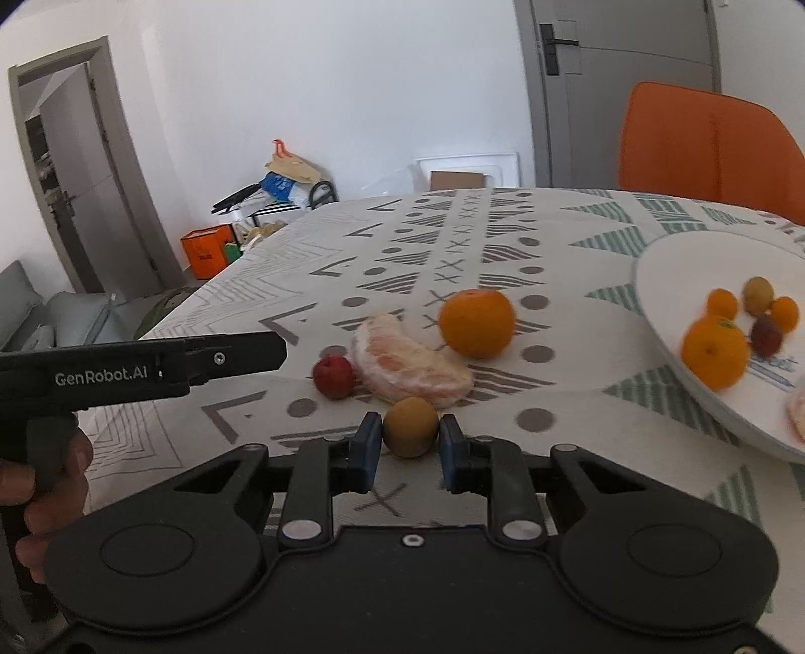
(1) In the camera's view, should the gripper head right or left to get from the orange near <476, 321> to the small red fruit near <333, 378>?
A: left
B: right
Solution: A: left
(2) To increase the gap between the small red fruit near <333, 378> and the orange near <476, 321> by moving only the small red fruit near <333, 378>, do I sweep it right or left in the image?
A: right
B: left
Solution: B: left
